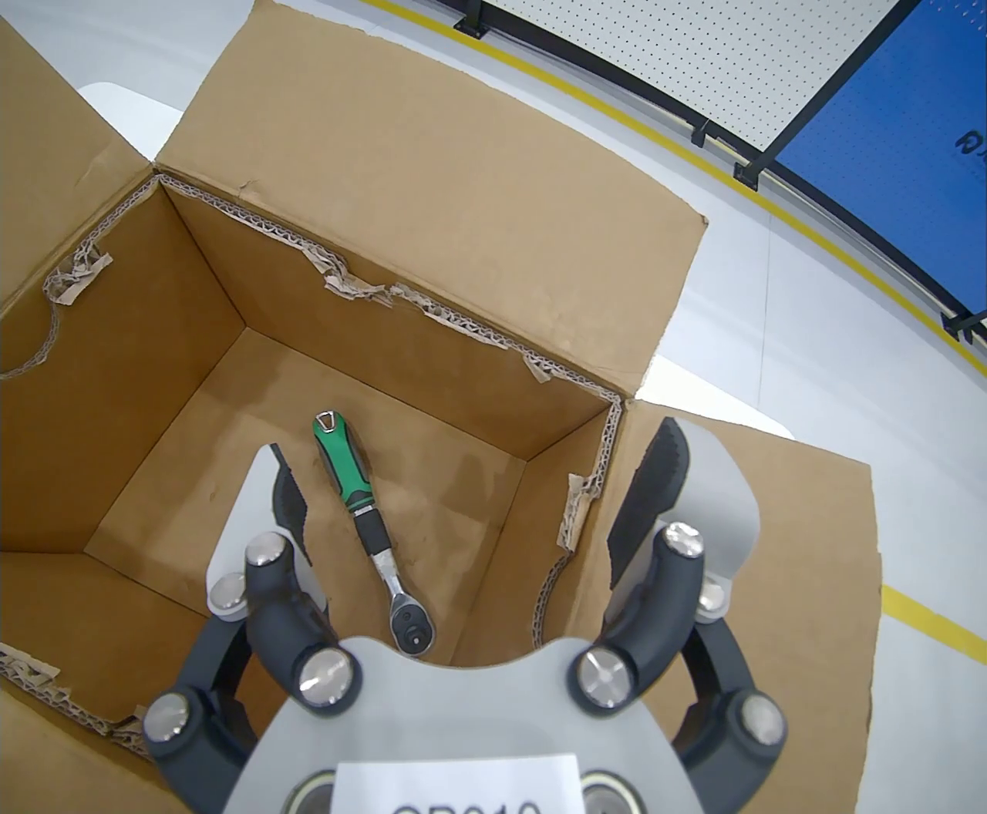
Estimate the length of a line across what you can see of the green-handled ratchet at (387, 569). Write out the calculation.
True size ~ 19.6 cm
Edge pixels: (324, 411), (422, 655)
Size in pixels = sqrt((422 - 324)**2 + (655 - 411)**2) = 263 px
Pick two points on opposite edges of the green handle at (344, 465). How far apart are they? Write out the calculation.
True size ~ 8.3 cm
Edge pixels: (322, 413), (363, 507)
Size in pixels = sqrt((363 - 322)**2 + (507 - 413)**2) = 103 px
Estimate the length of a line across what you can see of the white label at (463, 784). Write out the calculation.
True size ~ 3.2 cm
Edge pixels: (335, 784), (580, 784)
Size in pixels = 580 - 335 = 245 px
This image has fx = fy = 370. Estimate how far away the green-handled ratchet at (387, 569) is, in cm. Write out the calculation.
Distance from the camera = focal length * true size / size in pixels = 370 * 19.6 / 263 = 27.6 cm
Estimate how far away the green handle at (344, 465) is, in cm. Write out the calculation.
Distance from the camera = focal length * true size / size in pixels = 370 * 8.3 / 103 = 29.8 cm
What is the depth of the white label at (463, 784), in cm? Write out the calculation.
Distance from the camera = focal length * true size / size in pixels = 370 * 3.2 / 245 = 4.8 cm
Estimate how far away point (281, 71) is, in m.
0.193
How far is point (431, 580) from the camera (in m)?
0.303
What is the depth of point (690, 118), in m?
1.578
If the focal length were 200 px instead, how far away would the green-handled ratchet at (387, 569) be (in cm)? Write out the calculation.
Distance from the camera = focal length * true size / size in pixels = 200 * 19.6 / 263 = 14.9 cm
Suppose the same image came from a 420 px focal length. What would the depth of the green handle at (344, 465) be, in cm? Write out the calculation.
Distance from the camera = focal length * true size / size in pixels = 420 * 8.3 / 103 = 33.8 cm
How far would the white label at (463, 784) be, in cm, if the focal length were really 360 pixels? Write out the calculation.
Distance from the camera = focal length * true size / size in pixels = 360 * 3.2 / 245 = 4.7 cm
